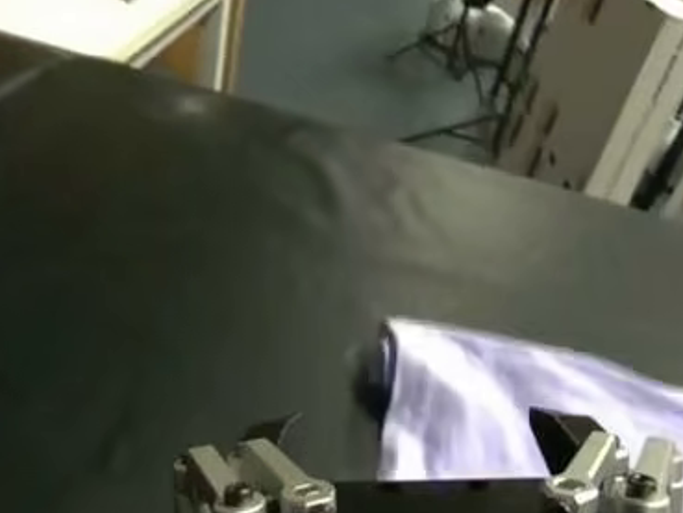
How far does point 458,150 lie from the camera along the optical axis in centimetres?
256.7

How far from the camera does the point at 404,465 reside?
28.1 cm

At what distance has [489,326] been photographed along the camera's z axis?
386 millimetres

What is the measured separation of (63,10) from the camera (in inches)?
25.82

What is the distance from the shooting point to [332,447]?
0.944 feet

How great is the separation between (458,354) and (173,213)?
8.13 inches

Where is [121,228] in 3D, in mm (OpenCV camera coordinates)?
(-133, -16, 385)

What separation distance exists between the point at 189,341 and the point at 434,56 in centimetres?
354.5

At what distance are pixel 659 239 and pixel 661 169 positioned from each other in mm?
2071

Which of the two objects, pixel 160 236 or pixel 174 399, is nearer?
pixel 174 399

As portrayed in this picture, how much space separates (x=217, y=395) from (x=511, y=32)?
330.7 centimetres

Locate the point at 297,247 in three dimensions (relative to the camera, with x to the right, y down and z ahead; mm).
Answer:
(-28, -6, 409)

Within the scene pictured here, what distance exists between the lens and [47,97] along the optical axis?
49.2cm

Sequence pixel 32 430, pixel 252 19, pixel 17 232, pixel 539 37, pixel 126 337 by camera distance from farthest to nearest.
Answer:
pixel 252 19 > pixel 539 37 > pixel 17 232 > pixel 126 337 > pixel 32 430

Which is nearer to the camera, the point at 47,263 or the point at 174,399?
the point at 174,399

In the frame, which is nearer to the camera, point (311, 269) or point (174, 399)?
point (174, 399)

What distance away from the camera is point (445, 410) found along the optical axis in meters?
0.302

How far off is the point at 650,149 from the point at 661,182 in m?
1.259

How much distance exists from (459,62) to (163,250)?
11.243ft

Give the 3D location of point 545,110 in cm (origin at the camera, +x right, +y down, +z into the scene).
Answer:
(57.6, -41.1, 168.1)

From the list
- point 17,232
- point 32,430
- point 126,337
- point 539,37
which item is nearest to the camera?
point 32,430

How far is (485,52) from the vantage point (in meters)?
3.557

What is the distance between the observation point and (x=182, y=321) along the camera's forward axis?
334mm
